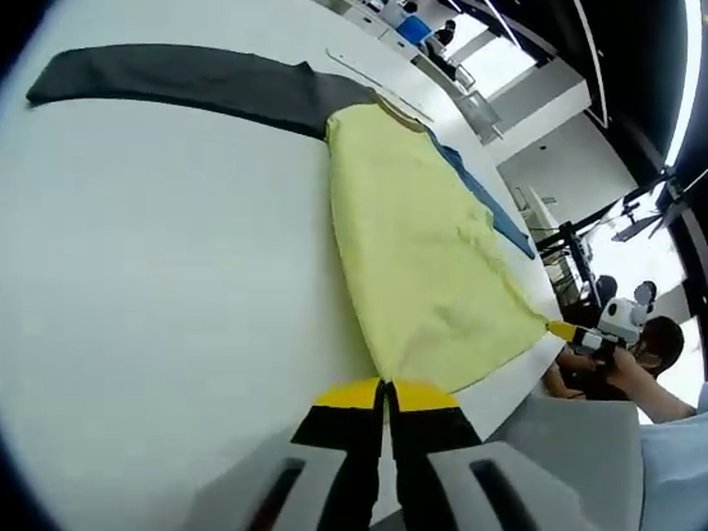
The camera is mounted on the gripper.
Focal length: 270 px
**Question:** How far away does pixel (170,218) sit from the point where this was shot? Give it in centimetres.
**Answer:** Its depth is about 11.7 centimetres.

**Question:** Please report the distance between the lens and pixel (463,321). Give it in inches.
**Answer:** Close to 8.9 inches.

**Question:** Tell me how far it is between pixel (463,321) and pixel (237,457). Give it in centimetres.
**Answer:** Around 20.8 centimetres, point to point.

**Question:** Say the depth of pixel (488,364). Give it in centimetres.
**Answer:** It's roughly 23.4 centimetres from the lens.

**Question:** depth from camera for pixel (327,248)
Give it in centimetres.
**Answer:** I'd say 17.7 centimetres.

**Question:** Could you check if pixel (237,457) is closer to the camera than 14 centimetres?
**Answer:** yep

